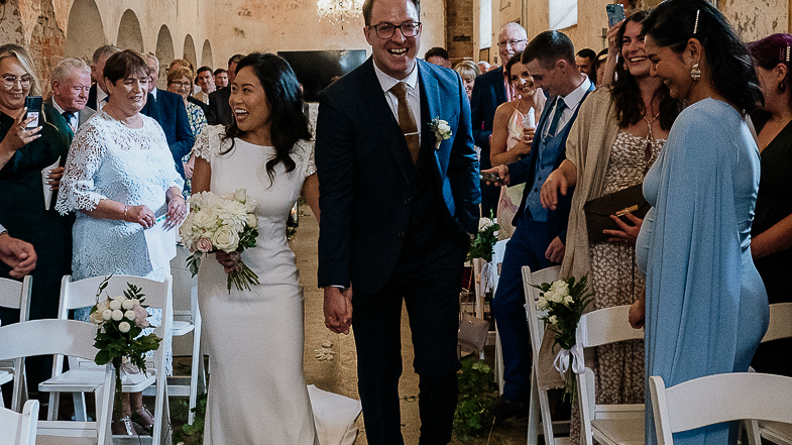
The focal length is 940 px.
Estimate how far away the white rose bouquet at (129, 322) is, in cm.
336.5
